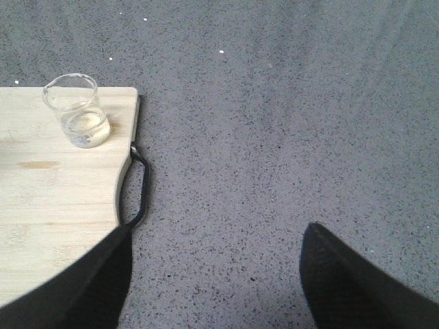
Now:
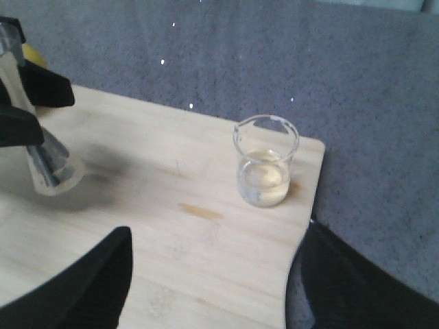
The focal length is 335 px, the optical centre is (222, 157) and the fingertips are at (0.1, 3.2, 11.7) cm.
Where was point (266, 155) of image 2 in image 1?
[81, 107]
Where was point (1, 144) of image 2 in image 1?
out of view
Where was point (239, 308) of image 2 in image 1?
[81, 218]
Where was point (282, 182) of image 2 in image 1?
[101, 123]
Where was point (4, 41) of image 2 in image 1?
out of view
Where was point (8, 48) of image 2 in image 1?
out of view
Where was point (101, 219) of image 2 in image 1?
out of view
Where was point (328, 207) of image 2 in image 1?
[148, 135]
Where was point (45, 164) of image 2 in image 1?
out of view
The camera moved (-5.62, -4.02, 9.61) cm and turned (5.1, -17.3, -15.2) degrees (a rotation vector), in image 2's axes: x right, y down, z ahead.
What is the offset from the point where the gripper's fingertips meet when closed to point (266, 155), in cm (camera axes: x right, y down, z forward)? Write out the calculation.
Same point in image 1: (81, 107)
Lens distortion: small
Corrected for the turn = (81, 107) rotated by (-5.1, 17.3, 15.2) degrees = (202, 120)
Shift in x = 202 − 266 = -64 px
Pixels from centre = 202 − 222 = -20 px
Depth = (focal length × move right − pixels from centre × move ahead) / shift = (335 × (-5.62) − (-20) × 9.61) / (-64) = (-1882.7 − (-192.2)) / (-64) = -1690.5 / (-64) = 26.4 cm
Right of the camera = (x − centre x) × depth / focal length = (266 − 222) × 26.4 / 335 = 3.5 cm
Down from the camera = (y − centre y) × depth / focal length = (155 − 157) × 26.4 / 335 = -0.2 cm
Offset = (right, down, depth) − fingertips = (3.5, -0.2, 26.4) − (0.1, 3.2, 11.7) = (3.4, -3.4, 14.7) cm
Between the fingers? no
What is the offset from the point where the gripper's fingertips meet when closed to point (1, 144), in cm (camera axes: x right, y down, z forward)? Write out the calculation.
Same point in image 1: out of view, so can't triangulate
Estimated depth ≈ 19.2 cm
Right of the camera ≈ -12.5 cm
Down from the camera ≈ -0.7 cm
Offset = (right, down, depth) − fingertips = (-12.5, -0.7, 19.2) − (0.1, 3.2, 11.7) = (-12.6, -3.9, 7.5) cm
Between the fingers? no
